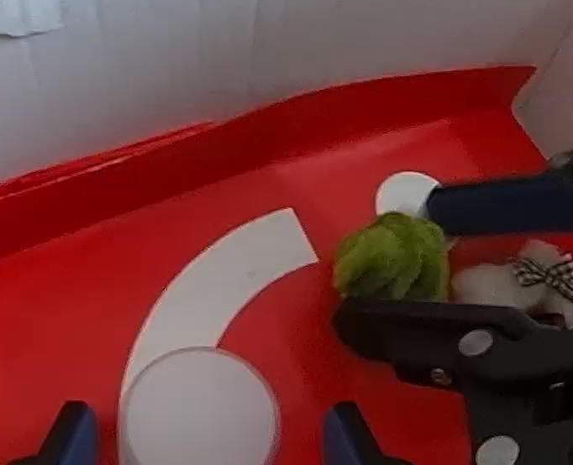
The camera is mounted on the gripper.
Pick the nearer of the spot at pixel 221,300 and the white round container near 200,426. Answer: the white round container near 200,426
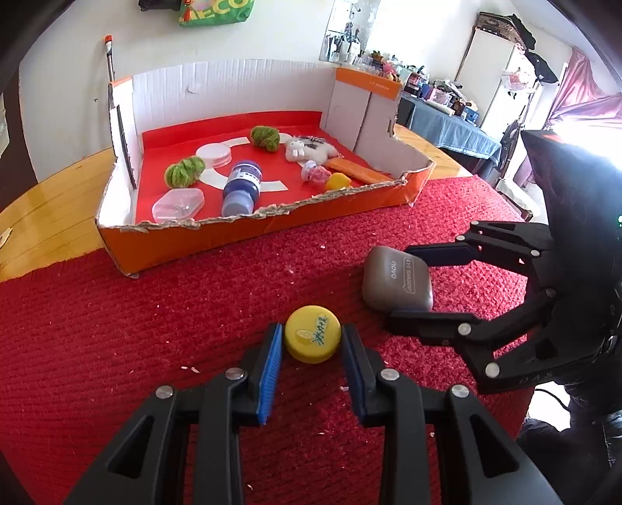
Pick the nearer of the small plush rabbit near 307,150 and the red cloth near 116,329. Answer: the red cloth
